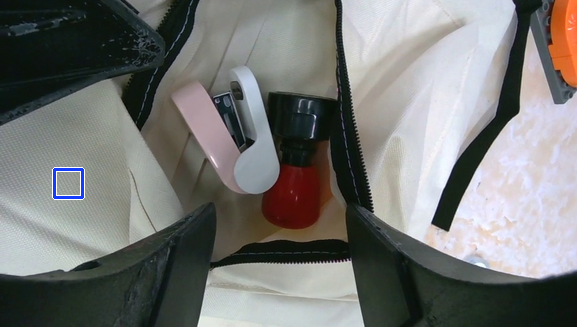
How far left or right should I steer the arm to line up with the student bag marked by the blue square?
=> Roughly 10.3 cm to the left.
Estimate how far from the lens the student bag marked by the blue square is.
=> Looks like 14.1 cm.
